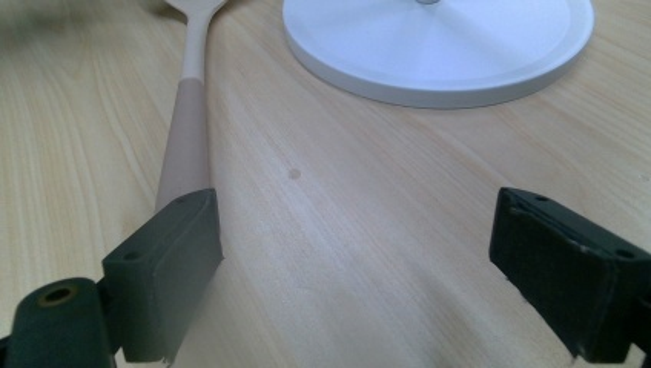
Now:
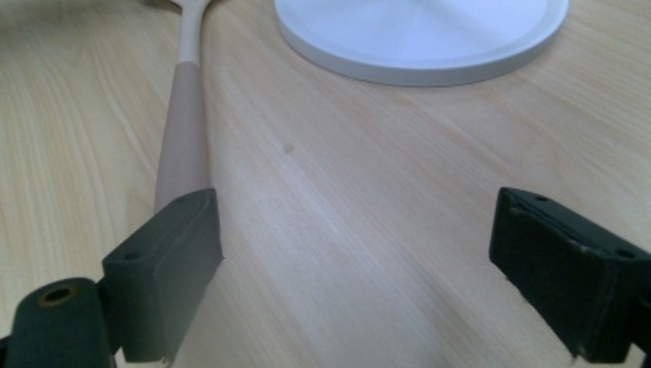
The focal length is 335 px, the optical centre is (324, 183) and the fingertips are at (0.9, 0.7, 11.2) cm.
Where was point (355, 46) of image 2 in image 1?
[367, 64]
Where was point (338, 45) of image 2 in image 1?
[349, 62]
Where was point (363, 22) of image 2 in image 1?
[375, 37]
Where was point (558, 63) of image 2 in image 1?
[582, 85]
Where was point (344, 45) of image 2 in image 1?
[356, 62]
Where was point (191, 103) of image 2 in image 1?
[193, 122]
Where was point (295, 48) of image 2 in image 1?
[303, 63]
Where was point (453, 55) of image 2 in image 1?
[471, 76]
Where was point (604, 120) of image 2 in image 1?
[634, 150]
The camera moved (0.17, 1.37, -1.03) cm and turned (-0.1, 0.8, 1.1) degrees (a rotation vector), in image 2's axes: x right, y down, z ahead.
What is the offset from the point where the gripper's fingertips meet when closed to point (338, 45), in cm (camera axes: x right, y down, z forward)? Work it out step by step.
Match in image 1: (349, 62)
Lens distortion: small
With the camera's turn undone = (349, 62) rotated by (0.1, -0.8, -1.1) degrees = (342, 61)
Shift in y = 61 - 45 = 16 px
Pixels from centre = 61 - 183 = -122 px
Depth = (focal length * move down - pixels from centre * move ahead) / shift = (335 * 1.37 - (-122) * (-1.03)) / 16 = (458.95 - 125.66) / 16 = 333.29 / 16 = 20.8 cm
Right of the camera = (x - centre x) * depth / focal length = (338 - 324) * 20.8 / 335 = 0.9 cm
Down from the camera = (y - centre y) * depth / focal length = (45 - 183) * 20.8 / 335 = -8.6 cm
Offset = (right, down, depth) - fingertips = (0.9, -8.6, 20.8) - (0.9, 0.7, 11.2) = (0.0, -9.3, 9.6) cm
Between the fingers? no
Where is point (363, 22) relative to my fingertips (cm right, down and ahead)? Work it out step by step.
Match in image 1: (375, 37)
Lens distortion: small
With the camera's turn undone = (375, 37) rotated by (0.1, -0.8, -1.1) degrees = (367, 36)
Shift in y = 36 - 22 = 14 px
Pixels from centre = 36 - 183 = -147 px
Depth = (focal length * move down - pixels from centre * move ahead) / shift = (335 * 1.37 - (-147) * (-1.03)) / 14 = (458.95 - 151.41) / 14 = 307.54 / 14 = 22.0 cm
Right of the camera = (x - centre x) * depth / focal length = (363 - 324) * 22.0 / 335 = 2.6 cm
Down from the camera = (y - centre y) * depth / focal length = (22 - 183) * 22.0 / 335 = -10.6 cm
Offset = (right, down, depth) - fingertips = (2.6, -10.6, 22.0) - (0.9, 0.7, 11.2) = (1.7, -11.3, 10.8) cm
Between the fingers? no
